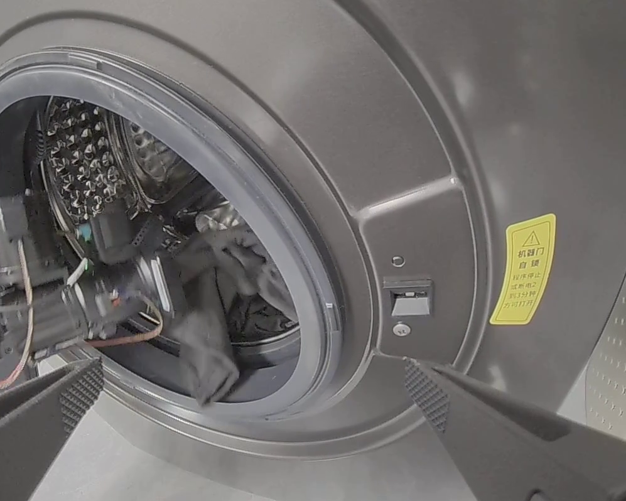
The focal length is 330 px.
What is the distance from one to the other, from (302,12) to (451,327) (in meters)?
0.14

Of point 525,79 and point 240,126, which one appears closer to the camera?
point 525,79

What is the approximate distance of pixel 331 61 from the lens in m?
0.09

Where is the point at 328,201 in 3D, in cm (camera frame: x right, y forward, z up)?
(0.6, 12.9, 1.9)

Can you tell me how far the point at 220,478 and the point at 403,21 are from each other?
0.60 m

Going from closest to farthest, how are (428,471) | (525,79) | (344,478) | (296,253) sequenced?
(525,79) → (296,253) → (428,471) → (344,478)

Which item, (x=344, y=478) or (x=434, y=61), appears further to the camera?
(x=344, y=478)

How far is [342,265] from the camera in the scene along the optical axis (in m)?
0.15

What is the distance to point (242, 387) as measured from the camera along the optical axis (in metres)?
0.29

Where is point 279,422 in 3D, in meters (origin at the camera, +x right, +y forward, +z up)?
(-0.025, 0.278, -0.154)

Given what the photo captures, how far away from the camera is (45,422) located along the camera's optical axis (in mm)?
60

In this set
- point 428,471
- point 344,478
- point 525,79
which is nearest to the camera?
point 525,79

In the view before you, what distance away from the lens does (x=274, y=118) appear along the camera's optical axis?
0.11 metres

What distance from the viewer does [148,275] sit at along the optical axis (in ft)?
0.77

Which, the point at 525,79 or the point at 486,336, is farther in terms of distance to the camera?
the point at 486,336

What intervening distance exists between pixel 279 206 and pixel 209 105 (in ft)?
0.16

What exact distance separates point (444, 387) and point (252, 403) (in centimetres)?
20.7

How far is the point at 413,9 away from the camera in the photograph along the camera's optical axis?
2.97 inches

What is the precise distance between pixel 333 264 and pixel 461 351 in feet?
0.27

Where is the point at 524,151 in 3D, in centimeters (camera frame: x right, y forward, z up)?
(6.8, 9.4, 2.9)

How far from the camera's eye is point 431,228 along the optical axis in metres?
0.12

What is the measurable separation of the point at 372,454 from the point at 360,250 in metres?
0.21

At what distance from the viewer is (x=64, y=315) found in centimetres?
19.9
